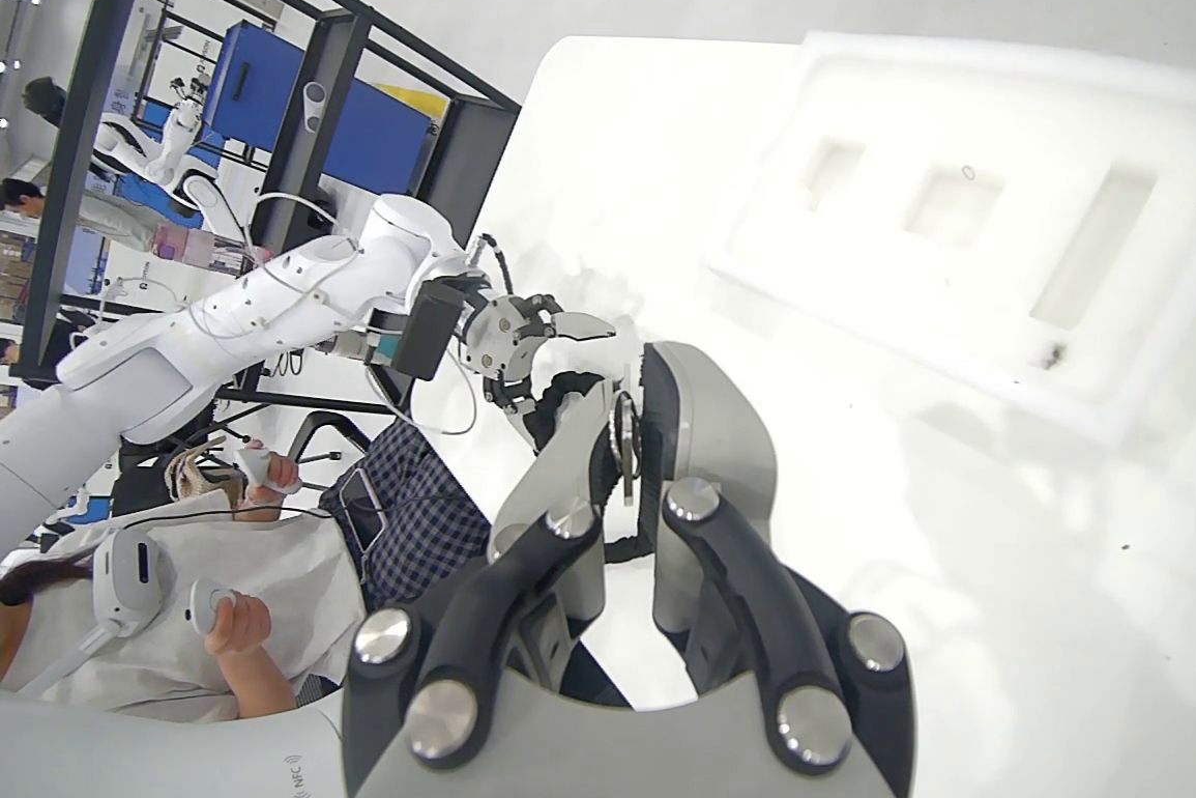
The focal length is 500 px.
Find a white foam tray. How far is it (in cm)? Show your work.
Pixel: (993, 215)
Endpoints: (927, 367), (1062, 56)
Span in pixels = √((1062 - 927)² + (367 - 56)²) = 339 px
True span ≈ 20.3 cm
Distance = focal length · true span / span in pixels = 500 · 20.3 / 339 = 29.9 cm
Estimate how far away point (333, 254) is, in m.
0.453
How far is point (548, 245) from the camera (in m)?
0.616
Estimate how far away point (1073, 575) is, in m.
0.273
